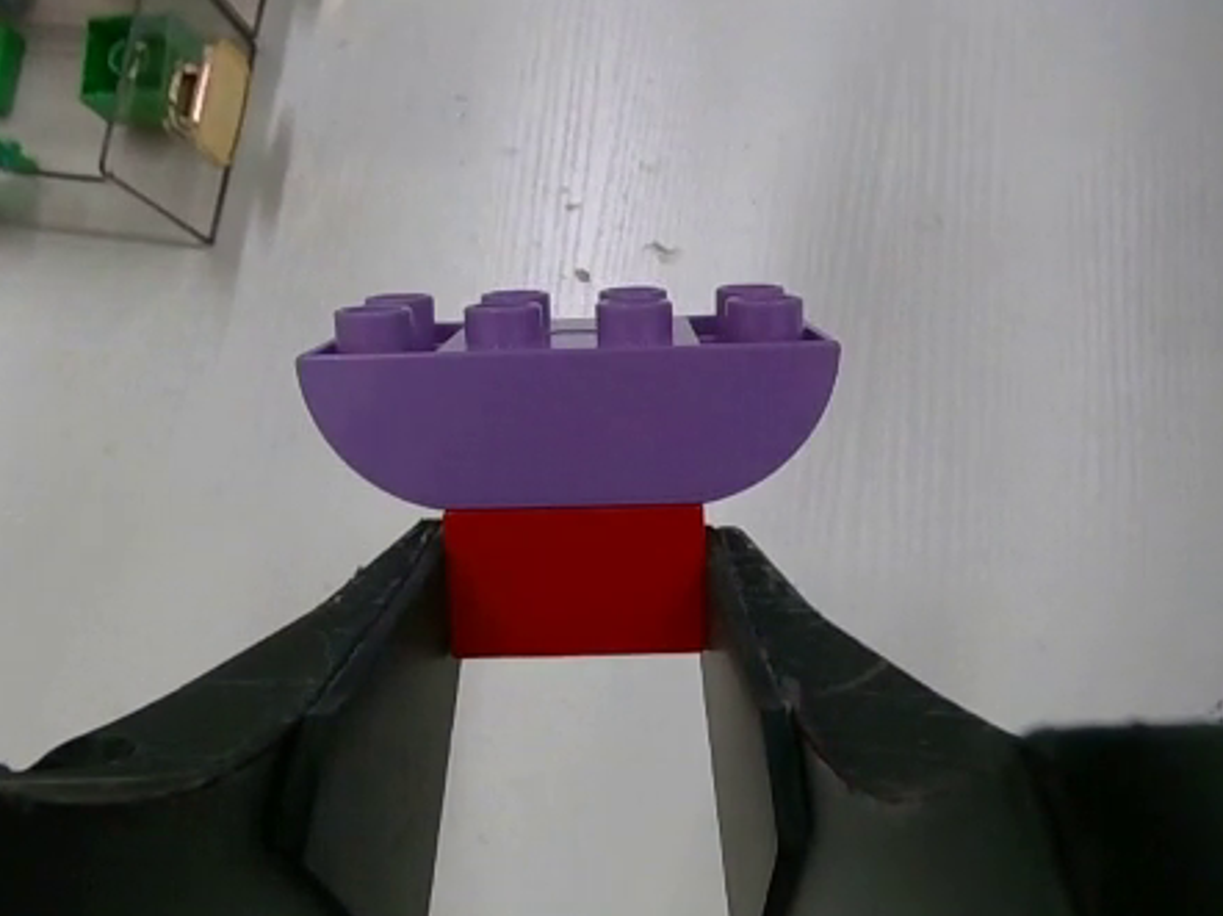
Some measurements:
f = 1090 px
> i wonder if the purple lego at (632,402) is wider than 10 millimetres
yes
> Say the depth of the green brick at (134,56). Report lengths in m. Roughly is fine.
0.32 metres
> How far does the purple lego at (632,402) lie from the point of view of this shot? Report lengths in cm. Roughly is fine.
13 centimetres
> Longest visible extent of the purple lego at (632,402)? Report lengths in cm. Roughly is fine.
6 centimetres
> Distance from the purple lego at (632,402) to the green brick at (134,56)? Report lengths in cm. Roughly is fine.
27 centimetres
